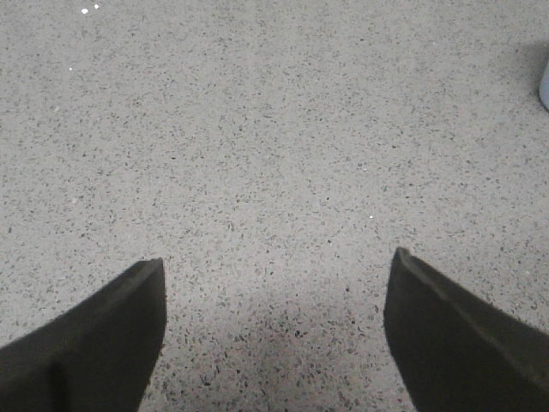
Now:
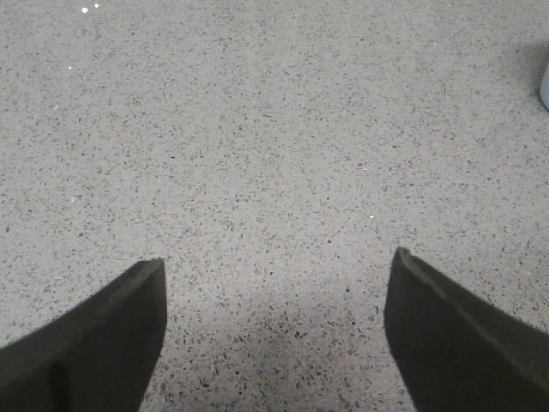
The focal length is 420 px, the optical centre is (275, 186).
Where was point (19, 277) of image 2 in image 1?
[22, 277]
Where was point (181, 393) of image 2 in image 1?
[182, 391]
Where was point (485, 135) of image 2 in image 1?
[484, 135]
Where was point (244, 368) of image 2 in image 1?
[244, 367]
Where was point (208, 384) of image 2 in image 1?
[209, 383]
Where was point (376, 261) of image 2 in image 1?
[375, 260]
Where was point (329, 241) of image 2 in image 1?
[329, 241]
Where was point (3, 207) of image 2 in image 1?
[5, 208]
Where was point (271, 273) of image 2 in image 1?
[271, 273]
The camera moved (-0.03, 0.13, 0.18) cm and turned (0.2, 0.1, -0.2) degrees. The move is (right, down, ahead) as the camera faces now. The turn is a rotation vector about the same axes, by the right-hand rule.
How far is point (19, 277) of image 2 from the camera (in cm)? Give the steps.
Same point in image 1: (22, 277)
Lens distortion: small
Without the rotation = (22, 277) rotated by (-0.2, -0.1, 0.2) degrees = (20, 278)
Shift in x = 20 - 19 = 1 px, too small to triangulate
Depth: about 26.0 cm
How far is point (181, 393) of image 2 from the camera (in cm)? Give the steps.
Same point in image 1: (182, 391)
Lens distortion: small
Without the rotation = (182, 391) rotated by (-0.2, -0.1, 0.2) degrees = (180, 393)
Shift in x = 180 - 181 = -1 px, too small to triangulate
Depth: about 22.7 cm
